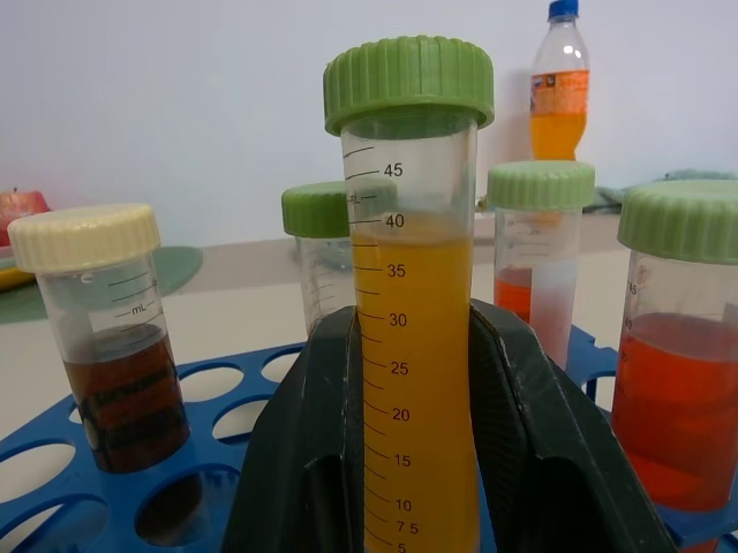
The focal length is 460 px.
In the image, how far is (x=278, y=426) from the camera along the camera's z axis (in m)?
0.064

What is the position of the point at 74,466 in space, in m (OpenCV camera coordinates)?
(-0.087, 0.055, 0.132)

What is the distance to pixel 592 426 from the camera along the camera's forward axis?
0.201ft

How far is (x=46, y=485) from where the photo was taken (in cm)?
12.6

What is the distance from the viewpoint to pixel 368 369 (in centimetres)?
9.3

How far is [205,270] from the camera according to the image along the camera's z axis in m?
0.479

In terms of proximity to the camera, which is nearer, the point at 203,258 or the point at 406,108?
the point at 406,108

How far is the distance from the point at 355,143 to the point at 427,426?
0.187ft

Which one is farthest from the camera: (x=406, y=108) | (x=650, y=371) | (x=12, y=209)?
(x=12, y=209)

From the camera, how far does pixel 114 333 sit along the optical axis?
0.405ft

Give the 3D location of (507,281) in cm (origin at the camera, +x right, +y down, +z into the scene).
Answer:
(4.8, 0.1, 16.1)

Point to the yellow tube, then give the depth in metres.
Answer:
[413,346], 0.088 metres

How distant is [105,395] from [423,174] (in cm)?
10.5

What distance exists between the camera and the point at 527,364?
0.070 meters

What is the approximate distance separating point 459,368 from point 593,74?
0.618 meters

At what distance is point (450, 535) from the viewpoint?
0.316ft

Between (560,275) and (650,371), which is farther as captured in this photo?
(560,275)
